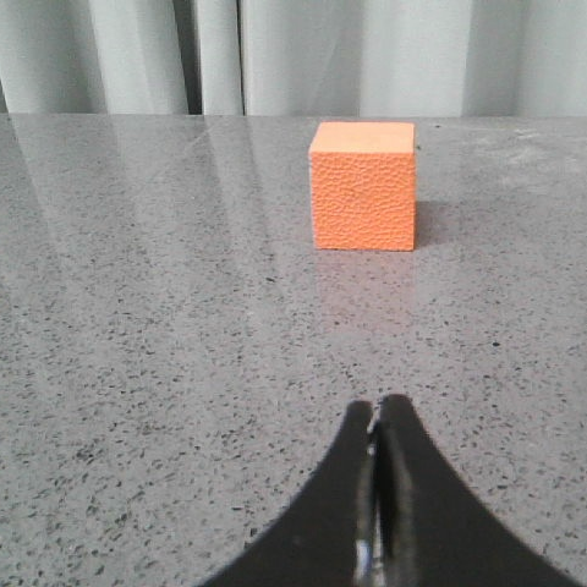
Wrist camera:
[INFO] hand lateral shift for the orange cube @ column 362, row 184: left by 1.3 cm
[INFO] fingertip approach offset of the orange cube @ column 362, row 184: 24.1 cm
